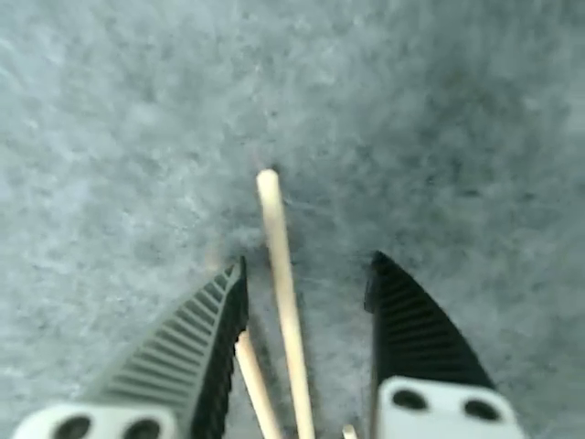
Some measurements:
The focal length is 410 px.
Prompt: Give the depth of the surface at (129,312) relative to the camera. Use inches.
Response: Close to 5.3 in.

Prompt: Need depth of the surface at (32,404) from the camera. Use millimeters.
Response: The depth is 161 mm.

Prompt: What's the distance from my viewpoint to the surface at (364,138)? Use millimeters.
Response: The depth is 107 mm.

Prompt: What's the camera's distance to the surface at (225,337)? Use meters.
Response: 0.101 m or so.

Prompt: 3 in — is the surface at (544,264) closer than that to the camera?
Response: No.

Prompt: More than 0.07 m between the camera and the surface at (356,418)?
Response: Yes.

